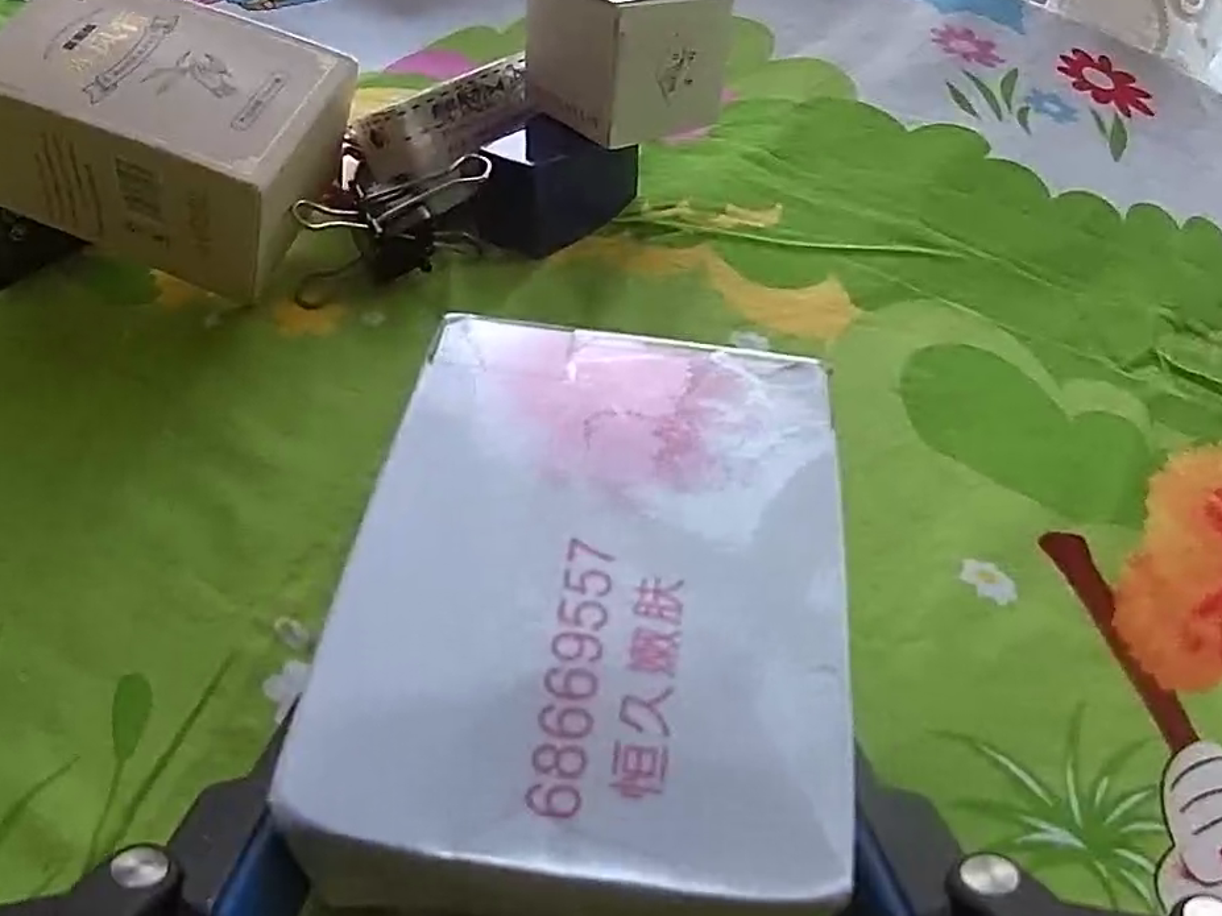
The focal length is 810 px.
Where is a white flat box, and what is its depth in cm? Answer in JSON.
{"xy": [597, 604], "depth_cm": 9.9}
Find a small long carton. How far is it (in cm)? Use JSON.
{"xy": [446, 110], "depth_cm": 19.8}
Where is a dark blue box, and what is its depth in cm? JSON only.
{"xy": [558, 189], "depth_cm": 19.9}
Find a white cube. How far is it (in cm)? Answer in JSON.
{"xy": [630, 37], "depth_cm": 17.2}
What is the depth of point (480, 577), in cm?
10.1
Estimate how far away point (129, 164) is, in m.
0.155
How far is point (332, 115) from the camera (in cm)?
18.1
